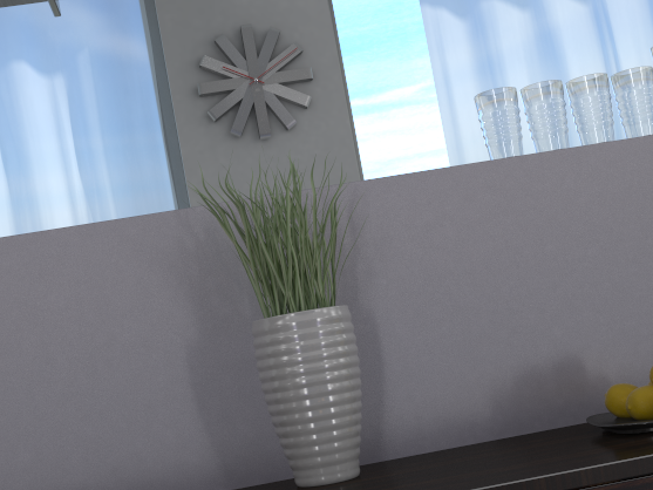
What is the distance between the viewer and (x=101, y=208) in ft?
15.0

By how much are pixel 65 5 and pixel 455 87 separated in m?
1.78

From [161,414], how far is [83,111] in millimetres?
3244

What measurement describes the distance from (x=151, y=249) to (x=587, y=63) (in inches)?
145

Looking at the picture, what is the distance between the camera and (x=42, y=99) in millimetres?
4579

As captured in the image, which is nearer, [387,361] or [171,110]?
[387,361]

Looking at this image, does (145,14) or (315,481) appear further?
(145,14)

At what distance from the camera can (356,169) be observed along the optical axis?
4.63 meters

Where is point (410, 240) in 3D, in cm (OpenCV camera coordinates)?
(14, -1, 167)

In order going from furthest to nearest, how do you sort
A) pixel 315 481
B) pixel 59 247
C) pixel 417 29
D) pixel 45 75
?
pixel 417 29, pixel 45 75, pixel 59 247, pixel 315 481

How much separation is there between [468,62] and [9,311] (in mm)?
3529

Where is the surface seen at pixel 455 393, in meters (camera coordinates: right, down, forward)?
(0.21, 0.24, 1.65)

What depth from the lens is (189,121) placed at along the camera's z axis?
15.0 feet

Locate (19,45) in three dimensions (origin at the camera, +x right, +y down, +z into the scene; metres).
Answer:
(-1.35, -0.88, 4.64)

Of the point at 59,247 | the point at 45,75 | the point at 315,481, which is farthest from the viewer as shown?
the point at 45,75

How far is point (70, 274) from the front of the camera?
5.27 feet

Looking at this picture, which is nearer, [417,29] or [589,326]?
[589,326]

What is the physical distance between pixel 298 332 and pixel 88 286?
0.37 meters

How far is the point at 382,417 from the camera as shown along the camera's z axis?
1.63 m

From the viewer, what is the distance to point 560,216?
1707 millimetres

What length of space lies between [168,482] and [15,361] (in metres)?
0.30

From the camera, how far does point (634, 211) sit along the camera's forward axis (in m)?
1.72

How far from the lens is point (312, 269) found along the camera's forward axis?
58.0 inches
